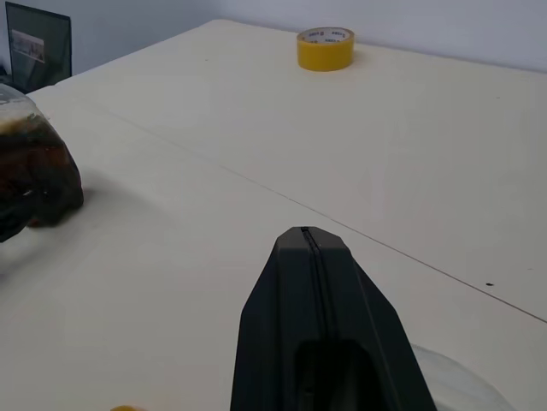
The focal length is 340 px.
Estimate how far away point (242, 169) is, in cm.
34.2
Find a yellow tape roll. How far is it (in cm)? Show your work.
Location: (326, 48)
Edge pixels: (297, 49), (353, 49)
Apparent size = 353 - 297 = 56 px
True size: about 8.3 cm
Distance = focal length * true size / apparent size = 340 * 8.3 / 56 = 50.4 cm
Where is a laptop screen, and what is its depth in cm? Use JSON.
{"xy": [39, 53], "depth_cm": 83.0}
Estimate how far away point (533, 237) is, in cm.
25.1
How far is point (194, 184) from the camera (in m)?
0.331
